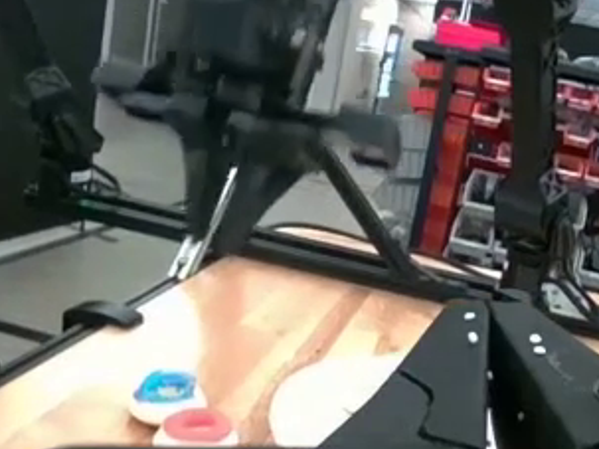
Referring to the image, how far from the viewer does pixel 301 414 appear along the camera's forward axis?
47.5cm

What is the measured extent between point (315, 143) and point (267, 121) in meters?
0.029

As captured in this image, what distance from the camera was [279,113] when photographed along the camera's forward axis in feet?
1.222

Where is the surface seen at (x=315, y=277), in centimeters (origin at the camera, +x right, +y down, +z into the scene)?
(2.1, 6.3, 76.9)

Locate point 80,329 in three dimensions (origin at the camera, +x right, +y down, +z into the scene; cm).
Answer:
(-17.8, 8.7, 57.8)

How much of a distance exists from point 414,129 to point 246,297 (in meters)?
2.040

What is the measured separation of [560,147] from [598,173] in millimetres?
155

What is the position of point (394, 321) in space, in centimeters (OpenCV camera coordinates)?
(10.1, 10.2, 67.2)

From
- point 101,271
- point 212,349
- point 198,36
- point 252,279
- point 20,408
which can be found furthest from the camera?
point 101,271

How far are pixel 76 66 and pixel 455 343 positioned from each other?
3.156 meters

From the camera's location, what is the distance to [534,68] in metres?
0.604

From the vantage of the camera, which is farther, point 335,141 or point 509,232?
point 509,232

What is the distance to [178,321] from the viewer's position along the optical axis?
2.016ft

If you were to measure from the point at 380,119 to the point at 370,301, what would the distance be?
1.321 feet

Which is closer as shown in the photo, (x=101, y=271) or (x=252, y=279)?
(x=252, y=279)

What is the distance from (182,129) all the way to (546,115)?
16.22 inches

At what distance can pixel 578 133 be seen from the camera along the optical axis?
2029 mm

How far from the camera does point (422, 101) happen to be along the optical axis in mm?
2548

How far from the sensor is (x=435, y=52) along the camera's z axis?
2521mm

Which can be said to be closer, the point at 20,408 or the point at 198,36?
the point at 198,36

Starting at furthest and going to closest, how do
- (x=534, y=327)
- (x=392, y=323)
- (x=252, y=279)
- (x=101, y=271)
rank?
1. (x=101, y=271)
2. (x=252, y=279)
3. (x=392, y=323)
4. (x=534, y=327)

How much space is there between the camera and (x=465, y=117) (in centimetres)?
232.1

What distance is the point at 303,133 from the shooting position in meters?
0.366
